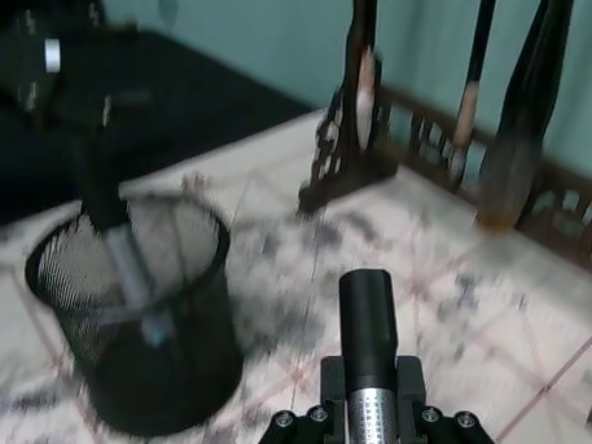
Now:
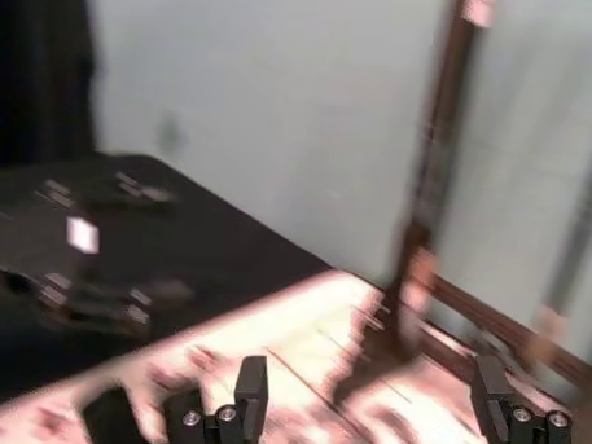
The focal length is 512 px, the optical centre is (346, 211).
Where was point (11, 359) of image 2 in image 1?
[26, 188]
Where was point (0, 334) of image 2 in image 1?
[17, 171]
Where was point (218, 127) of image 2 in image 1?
out of view
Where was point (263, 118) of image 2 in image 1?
out of view
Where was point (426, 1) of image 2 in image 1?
out of view
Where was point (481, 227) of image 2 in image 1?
[440, 44]
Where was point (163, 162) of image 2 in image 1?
[160, 32]
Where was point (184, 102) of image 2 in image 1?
out of view
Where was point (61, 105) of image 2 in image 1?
out of view
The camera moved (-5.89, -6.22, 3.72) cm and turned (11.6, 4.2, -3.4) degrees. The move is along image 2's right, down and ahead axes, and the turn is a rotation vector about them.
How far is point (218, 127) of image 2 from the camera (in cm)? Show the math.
In image 1: out of view, so can't triangulate
Estimated depth ~ 67.5 cm
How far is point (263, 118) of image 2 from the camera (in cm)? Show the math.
In image 1: out of view, so can't triangulate
Estimated depth ~ 60.5 cm
